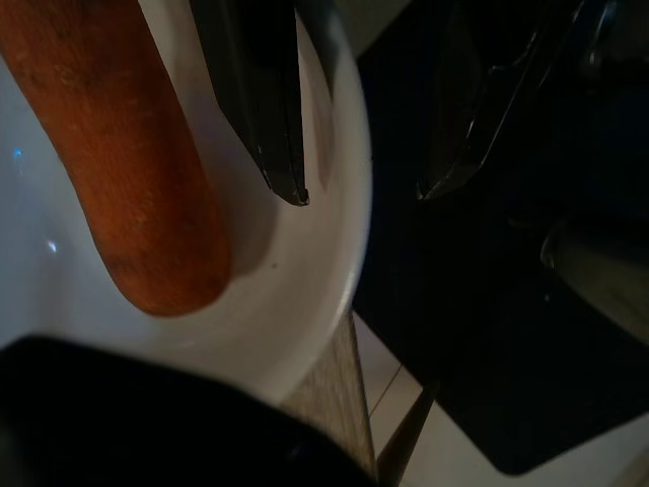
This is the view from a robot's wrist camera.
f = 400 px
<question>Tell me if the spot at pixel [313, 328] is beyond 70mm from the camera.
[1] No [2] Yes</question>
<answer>[2] Yes</answer>
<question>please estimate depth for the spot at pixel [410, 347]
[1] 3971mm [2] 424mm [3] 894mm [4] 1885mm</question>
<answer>[3] 894mm</answer>
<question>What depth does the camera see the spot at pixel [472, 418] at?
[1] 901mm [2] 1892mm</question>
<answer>[1] 901mm</answer>
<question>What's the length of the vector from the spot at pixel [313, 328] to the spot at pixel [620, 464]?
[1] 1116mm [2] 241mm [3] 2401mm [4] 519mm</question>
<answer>[1] 1116mm</answer>
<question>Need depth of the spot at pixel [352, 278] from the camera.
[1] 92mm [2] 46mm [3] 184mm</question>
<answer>[1] 92mm</answer>
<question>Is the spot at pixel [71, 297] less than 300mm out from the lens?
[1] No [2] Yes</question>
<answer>[2] Yes</answer>
